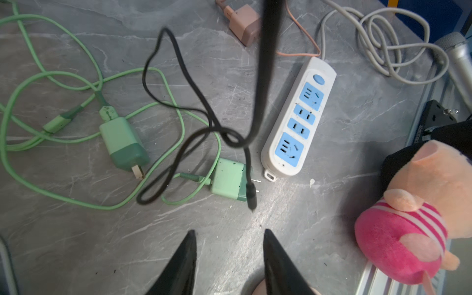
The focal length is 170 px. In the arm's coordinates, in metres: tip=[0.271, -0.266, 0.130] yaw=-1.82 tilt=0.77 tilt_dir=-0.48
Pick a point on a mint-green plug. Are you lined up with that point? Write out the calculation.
Mint-green plug: at (228, 178)
Spot straight below the gripper: (211, 214)
Gap right in the image ≈ 0.017 m
Gap up in the image ≈ 0.039 m
Image right, in the arm's axes = (cos(yaw), sin(yaw)) = (cos(-1.82), sin(-1.82)) = (-0.247, -0.969)
Image up, in the arm's axes = (-sin(yaw), cos(yaw)) = (0.969, -0.247)
Move = gap right × image right + gap up × image up = 0.017 × (-0.247, -0.969) + 0.039 × (0.969, -0.247) = (0.034, -0.026) m
Goal = tip + move = (0.271, -0.266) + (0.034, -0.026) = (0.305, -0.292) m
Length of the move = √(0.034² + (-0.026)²) = 0.043 m
Lined up (within 0.02 m)? 0.043 ≥ 0.02, so no
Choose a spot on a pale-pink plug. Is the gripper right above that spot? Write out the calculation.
Pale-pink plug: at (245, 24)
Spot straight below the gripper: (211, 214)
Gap right in the image ≈ 0.043 m
Gap up in the image ≈ 0.258 m
Image right, in the arm's axes = (cos(yaw), sin(yaw)) = (cos(-1.82), sin(-1.82)) = (-0.247, -0.969)
Image up, in the arm's axes = (-sin(yaw), cos(yaw)) = (0.969, -0.247)
Move = gap right × image right + gap up × image up = 0.043 × (-0.247, -0.969) + 0.258 × (0.969, -0.247) = (0.239, -0.105) m
Goal = tip + move = (0.271, -0.266) + (0.239, -0.105) = (0.510, -0.371) m
Length of the move = √(0.239² + (-0.105)²) = 0.261 m
Lined up (within 0.02 m)? 0.261 ≥ 0.02, so no
